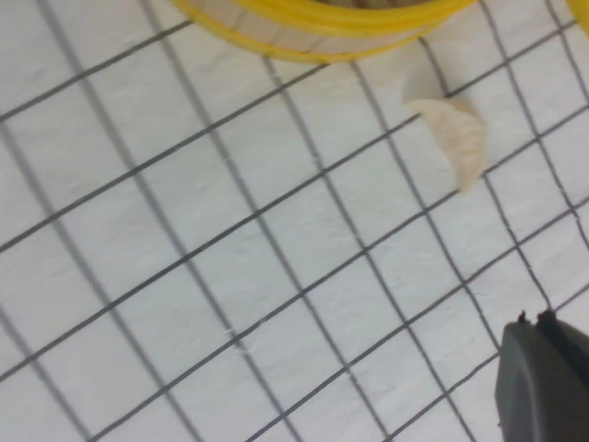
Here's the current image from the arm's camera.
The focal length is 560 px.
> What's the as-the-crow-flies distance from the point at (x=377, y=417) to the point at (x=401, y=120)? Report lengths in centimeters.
16.1 cm.
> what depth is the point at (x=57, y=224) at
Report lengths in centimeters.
26.2 cm.
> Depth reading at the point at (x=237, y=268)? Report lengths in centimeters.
28.1 cm.
